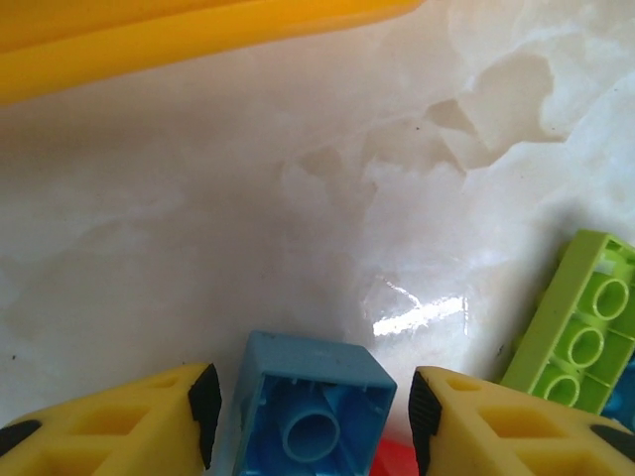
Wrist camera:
1. Depth reading at the surface at [573, 130]? No need to be exact.
Roughly 11 centimetres.
2. Please give distance of the lime brick near [585, 328] from the upside-down blue lego near [309, 398]. No need to be exact.
Roughly 9 centimetres.
3. What's the distance to the upside-down blue lego near [309, 398] from the camera position? No need to be exact.
Roughly 8 centimetres.
